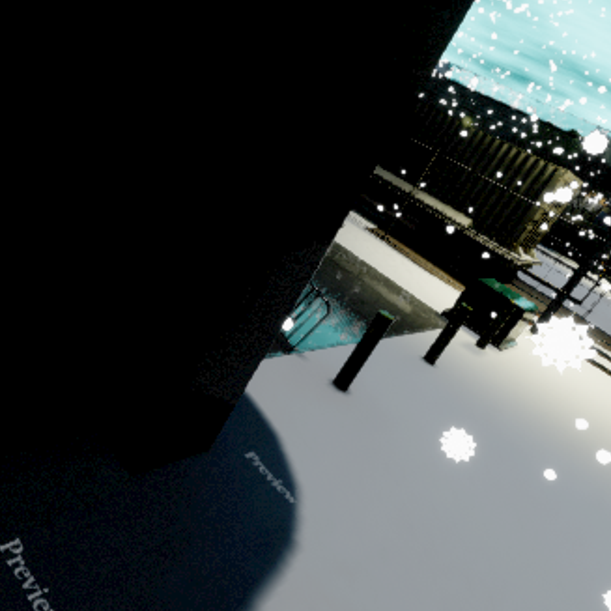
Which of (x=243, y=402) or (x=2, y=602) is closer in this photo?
(x=2, y=602)

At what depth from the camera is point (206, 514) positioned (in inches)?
187

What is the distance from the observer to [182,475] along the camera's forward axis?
4.95 m

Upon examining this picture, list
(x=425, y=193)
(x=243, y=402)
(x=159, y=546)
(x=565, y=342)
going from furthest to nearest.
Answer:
(x=425, y=193)
(x=243, y=402)
(x=159, y=546)
(x=565, y=342)

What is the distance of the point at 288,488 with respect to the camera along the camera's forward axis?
18.4ft

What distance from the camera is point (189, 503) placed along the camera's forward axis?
186 inches

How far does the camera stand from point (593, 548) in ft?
26.2

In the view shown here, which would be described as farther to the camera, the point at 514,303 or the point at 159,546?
the point at 514,303

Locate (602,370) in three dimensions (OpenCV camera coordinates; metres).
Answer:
(7.80, 1.72, 17.85)

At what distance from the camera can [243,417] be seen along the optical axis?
245 inches

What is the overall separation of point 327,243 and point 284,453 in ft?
7.97

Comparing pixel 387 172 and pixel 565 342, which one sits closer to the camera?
pixel 565 342

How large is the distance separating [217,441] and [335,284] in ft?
23.2

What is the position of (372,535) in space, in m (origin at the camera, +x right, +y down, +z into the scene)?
(0.56, 2.09, 5.73)

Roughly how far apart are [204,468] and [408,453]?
3.13 m

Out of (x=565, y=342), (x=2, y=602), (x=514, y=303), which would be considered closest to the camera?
(x=565, y=342)

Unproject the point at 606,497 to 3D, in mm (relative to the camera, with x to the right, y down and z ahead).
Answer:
(4223, 2759, 9657)

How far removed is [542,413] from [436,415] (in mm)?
3576

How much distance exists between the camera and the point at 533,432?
10532 millimetres

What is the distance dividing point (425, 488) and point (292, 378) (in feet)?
6.31

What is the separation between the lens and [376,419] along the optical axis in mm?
7861

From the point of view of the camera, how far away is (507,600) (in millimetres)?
6031

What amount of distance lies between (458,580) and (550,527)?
2461mm
